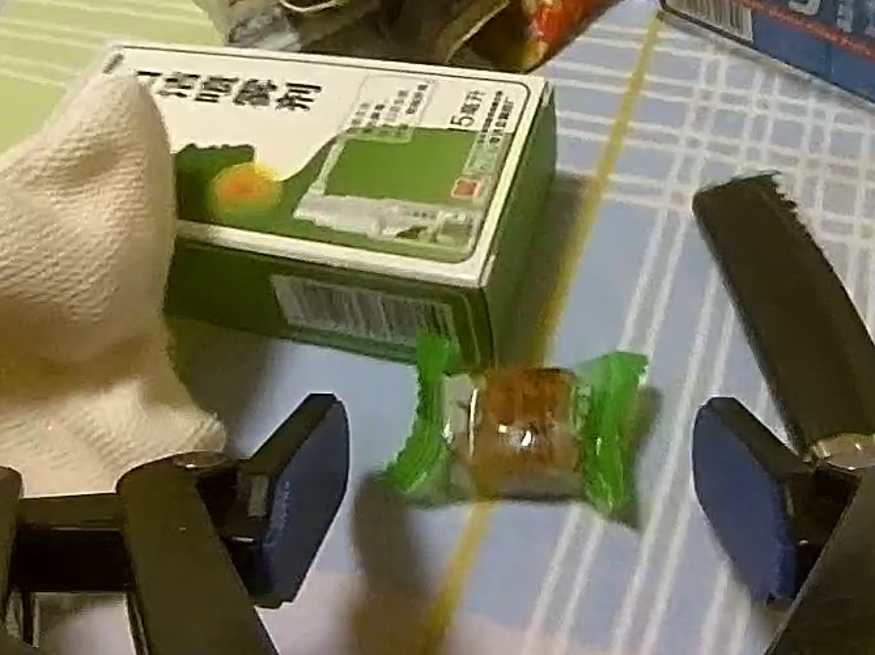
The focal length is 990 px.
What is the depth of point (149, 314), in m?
0.165
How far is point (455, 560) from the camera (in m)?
0.167
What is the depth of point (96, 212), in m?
0.155
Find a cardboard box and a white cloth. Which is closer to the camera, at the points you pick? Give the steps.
Cardboard box: at (357, 201), depth ~ 18.5 cm
White cloth: at (45, 255), depth ~ 14.8 cm
Compare the depths: 14.8 < 18.5
Closer: white cloth
